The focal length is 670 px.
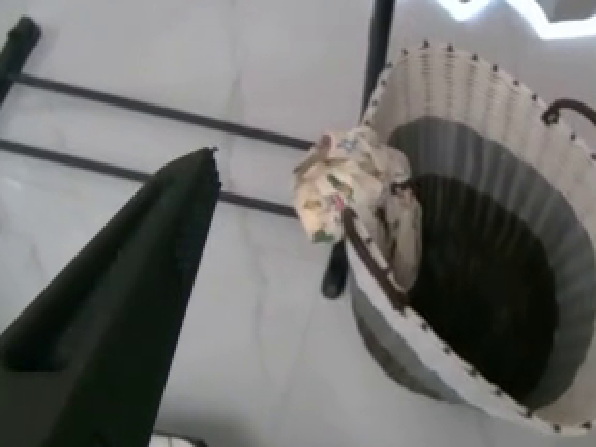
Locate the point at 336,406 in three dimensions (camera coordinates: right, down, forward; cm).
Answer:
(6.8, 30.5, 114.8)

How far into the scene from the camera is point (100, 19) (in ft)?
4.663

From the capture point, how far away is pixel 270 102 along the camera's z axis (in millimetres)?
1357

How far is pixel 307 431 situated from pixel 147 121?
0.648 meters

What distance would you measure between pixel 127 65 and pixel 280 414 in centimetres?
74.0

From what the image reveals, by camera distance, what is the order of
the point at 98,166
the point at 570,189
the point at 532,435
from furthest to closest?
1. the point at 98,166
2. the point at 532,435
3. the point at 570,189

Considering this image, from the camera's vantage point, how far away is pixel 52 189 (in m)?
1.284

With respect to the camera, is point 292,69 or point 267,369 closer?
point 267,369

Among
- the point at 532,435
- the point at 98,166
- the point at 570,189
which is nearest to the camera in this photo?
the point at 570,189

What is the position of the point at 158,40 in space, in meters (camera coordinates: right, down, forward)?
(-0.277, -0.374, 1.406)

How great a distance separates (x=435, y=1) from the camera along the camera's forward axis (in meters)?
1.453

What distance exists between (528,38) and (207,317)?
0.906 m

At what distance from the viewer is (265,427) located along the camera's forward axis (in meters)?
1.141

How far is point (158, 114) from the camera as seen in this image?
1.338m

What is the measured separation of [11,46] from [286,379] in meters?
0.817

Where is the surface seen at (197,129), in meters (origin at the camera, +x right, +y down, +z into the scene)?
(-0.187, -0.183, 1.333)

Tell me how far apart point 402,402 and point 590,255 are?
42.2 cm

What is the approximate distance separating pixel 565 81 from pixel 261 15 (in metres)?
0.677

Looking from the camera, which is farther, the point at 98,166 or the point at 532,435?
the point at 98,166

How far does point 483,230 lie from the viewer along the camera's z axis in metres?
1.122

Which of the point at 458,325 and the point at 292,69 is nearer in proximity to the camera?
the point at 458,325

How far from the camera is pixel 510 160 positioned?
980mm

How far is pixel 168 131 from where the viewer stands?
52.42 inches
